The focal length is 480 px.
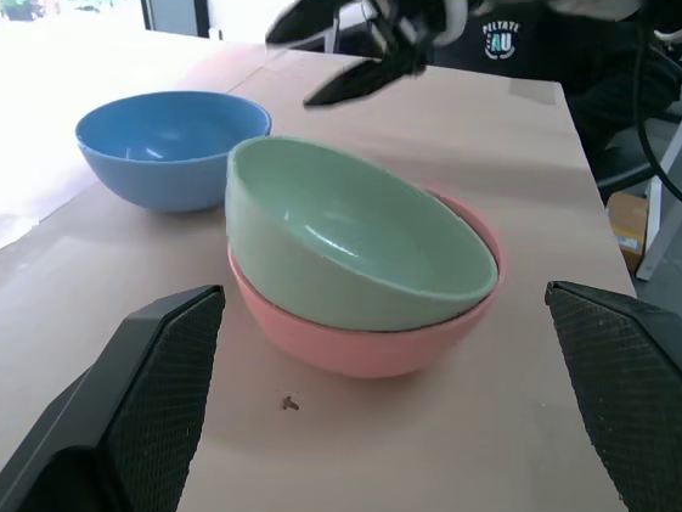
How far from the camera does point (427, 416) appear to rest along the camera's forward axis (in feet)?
0.690

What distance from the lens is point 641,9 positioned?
0.310 metres

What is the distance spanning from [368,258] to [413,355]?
0.284 ft

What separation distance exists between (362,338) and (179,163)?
0.586 feet

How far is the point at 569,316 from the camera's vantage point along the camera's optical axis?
91 mm

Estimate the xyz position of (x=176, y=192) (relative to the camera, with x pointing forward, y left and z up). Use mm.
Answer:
(310, 106, 41)

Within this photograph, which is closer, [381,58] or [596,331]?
[596,331]

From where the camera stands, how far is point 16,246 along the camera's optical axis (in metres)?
0.297

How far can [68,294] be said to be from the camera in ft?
0.870

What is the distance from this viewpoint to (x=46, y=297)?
0.862ft

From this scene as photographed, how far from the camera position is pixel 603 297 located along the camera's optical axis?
0.274 feet

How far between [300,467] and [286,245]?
3.52 inches

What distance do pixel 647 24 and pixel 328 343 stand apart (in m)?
0.315

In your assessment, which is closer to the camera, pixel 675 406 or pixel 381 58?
pixel 675 406

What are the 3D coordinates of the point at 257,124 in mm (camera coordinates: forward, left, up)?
(355, 62, 97)

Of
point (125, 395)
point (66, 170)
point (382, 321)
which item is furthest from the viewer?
point (66, 170)

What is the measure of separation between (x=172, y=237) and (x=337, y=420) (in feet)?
0.558

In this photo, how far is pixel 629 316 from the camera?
7.5cm

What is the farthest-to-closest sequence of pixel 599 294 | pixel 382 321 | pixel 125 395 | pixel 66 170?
1. pixel 66 170
2. pixel 382 321
3. pixel 599 294
4. pixel 125 395

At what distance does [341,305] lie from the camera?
7.08 inches

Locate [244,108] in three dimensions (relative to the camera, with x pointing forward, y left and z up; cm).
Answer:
(36.6, 7.3, 11.2)

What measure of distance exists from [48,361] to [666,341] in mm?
250
